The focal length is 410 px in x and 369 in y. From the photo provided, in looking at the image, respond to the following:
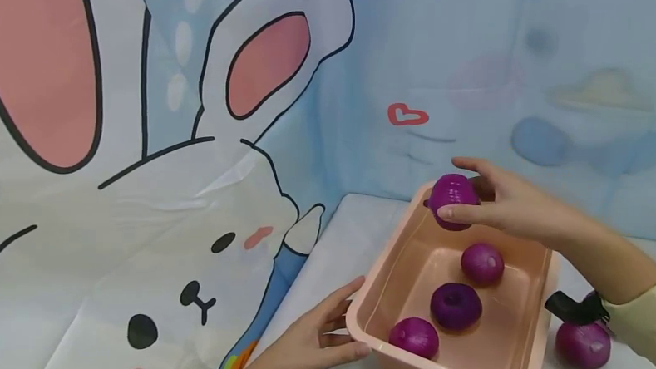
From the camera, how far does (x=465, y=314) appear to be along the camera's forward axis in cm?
61.0

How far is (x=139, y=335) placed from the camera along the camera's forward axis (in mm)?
464

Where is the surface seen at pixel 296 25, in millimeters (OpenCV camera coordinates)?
(-43, -248, 571)

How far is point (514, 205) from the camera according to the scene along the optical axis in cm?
40.0

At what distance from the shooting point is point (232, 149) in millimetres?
533

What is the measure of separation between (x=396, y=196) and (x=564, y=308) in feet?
1.693

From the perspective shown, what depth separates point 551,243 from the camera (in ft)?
1.218

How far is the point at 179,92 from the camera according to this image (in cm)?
44.7

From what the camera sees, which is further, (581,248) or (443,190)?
(443,190)

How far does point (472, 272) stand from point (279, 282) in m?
0.336

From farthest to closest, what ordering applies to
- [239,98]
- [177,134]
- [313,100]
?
[313,100], [239,98], [177,134]

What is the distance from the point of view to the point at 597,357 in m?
0.537

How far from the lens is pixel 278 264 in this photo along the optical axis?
2.439 ft

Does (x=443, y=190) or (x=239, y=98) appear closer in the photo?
(x=443, y=190)

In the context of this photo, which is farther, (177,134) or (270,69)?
(270,69)

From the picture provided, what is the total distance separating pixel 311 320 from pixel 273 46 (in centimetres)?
40.0

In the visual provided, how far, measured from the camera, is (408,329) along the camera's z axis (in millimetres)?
599

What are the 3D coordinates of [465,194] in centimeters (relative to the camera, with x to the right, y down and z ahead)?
(15.7, 1.3, 45.5)

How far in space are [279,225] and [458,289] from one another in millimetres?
311

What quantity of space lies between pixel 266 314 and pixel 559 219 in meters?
0.511

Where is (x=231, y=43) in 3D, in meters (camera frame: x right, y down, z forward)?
(-0.119, -0.194, 0.515)

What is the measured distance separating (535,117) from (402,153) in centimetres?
24.7

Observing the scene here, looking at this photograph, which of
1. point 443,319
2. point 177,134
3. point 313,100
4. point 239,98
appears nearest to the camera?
point 177,134
